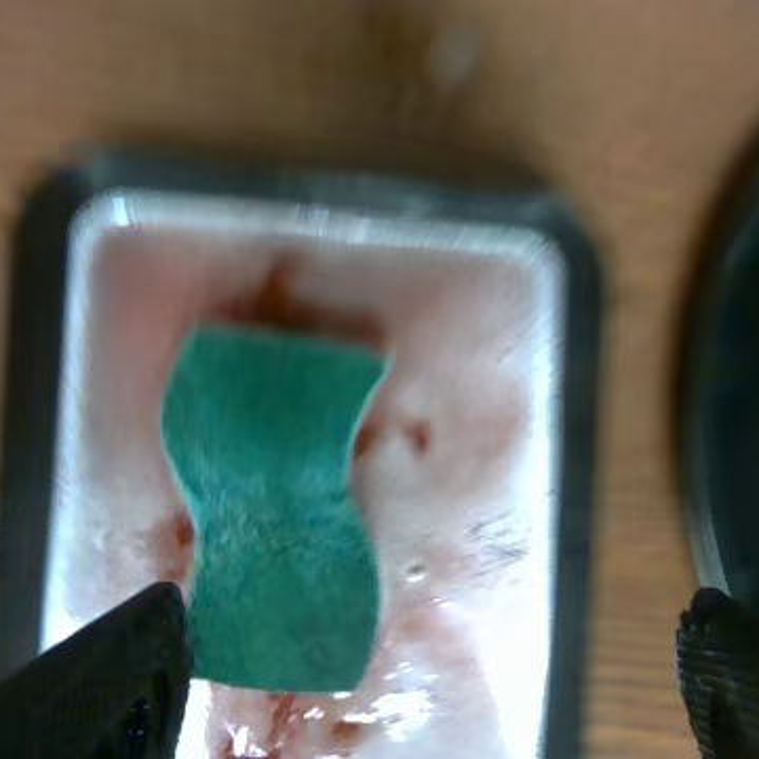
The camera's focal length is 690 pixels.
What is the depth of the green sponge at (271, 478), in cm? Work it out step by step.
True size: about 11.6 cm
Endpoints: (264, 688), (276, 334)
Size in pixels = sqrt((276 - 264)^2 + (688 - 334)^2) = 354 px
Depth = focal length * true size / size in pixels = 690 * 11.6 / 354 = 22.6 cm
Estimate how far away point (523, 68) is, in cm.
27.6
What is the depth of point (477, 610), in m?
0.26
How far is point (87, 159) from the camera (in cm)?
24.1
